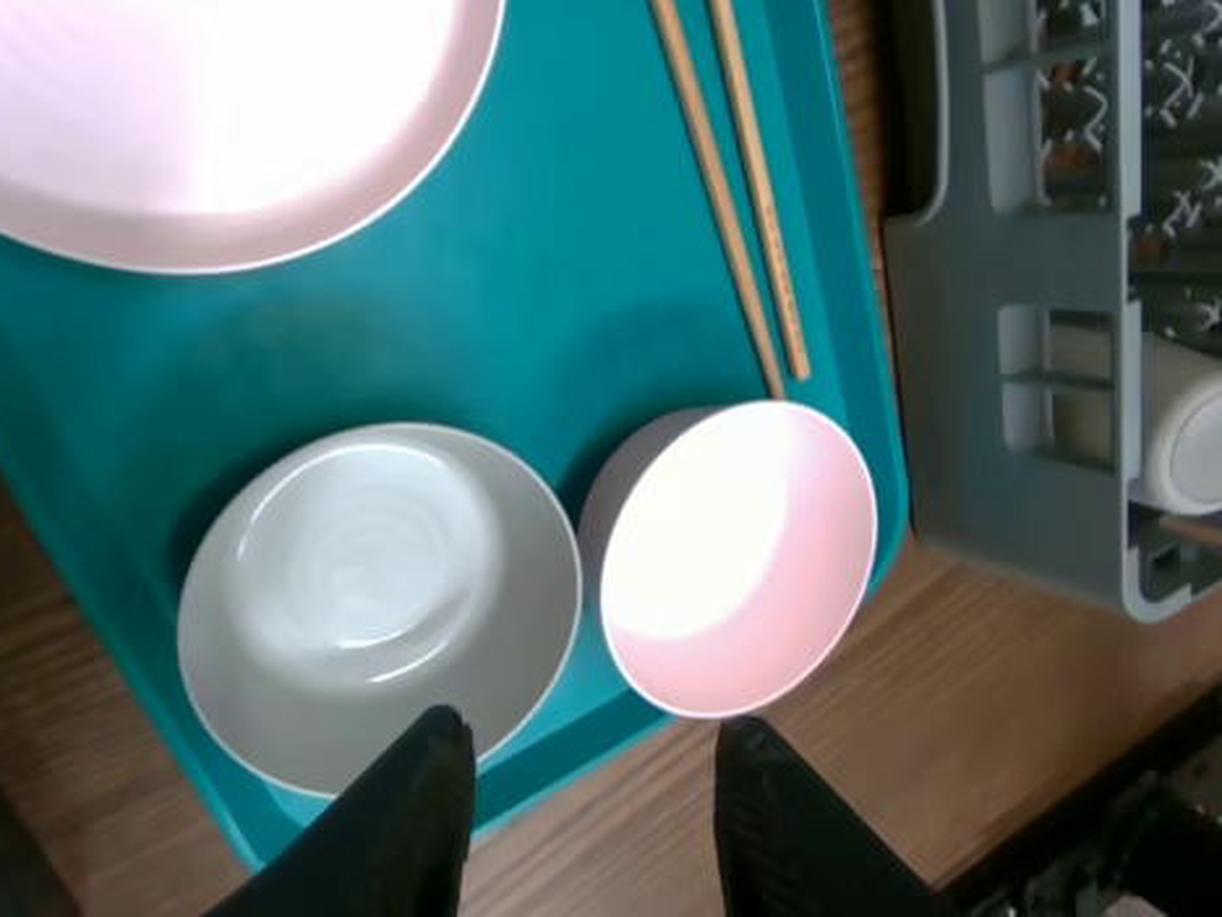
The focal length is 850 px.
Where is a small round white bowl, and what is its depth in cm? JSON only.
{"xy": [382, 589], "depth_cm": 29.7}
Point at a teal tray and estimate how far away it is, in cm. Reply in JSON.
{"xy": [518, 314], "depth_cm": 29.8}
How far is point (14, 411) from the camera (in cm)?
23.7
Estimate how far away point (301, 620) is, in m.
0.29
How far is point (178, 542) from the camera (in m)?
0.27
